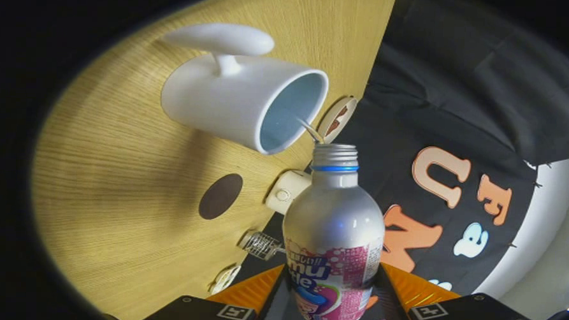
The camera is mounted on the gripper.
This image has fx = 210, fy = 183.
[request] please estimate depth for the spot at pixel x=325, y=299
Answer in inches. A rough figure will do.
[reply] Estimated at 4 inches.
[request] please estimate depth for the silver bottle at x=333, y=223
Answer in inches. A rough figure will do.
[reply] Estimated at 4 inches.
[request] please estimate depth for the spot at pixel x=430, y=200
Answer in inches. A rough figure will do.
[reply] Estimated at 23 inches.
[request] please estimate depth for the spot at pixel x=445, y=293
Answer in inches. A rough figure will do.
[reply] Estimated at 2 inches.
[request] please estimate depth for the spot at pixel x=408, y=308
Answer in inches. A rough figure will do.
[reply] Estimated at 2 inches.
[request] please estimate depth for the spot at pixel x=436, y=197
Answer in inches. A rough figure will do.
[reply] Estimated at 23 inches.
